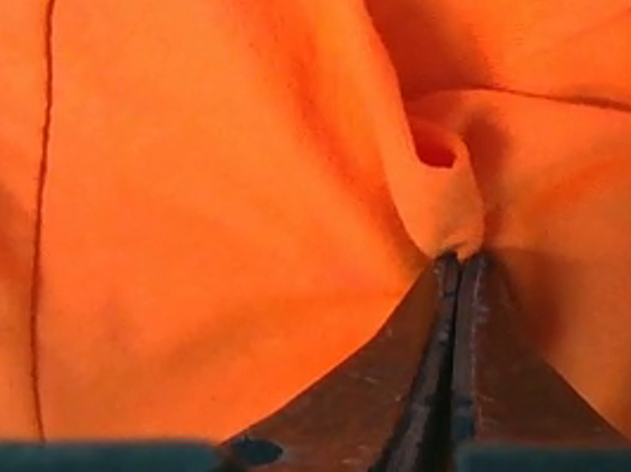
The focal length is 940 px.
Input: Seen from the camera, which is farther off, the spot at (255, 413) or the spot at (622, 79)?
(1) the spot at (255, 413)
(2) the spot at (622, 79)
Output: 1
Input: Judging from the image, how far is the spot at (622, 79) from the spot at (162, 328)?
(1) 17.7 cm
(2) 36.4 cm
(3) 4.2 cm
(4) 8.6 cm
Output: 4
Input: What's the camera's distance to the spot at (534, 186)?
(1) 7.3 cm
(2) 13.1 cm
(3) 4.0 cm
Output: 2
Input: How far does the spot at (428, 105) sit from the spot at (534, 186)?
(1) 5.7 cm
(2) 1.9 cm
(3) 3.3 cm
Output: 2
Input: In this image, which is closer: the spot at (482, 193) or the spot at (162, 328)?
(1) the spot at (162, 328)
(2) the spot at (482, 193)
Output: 2
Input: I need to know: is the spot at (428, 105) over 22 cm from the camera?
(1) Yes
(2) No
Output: 2
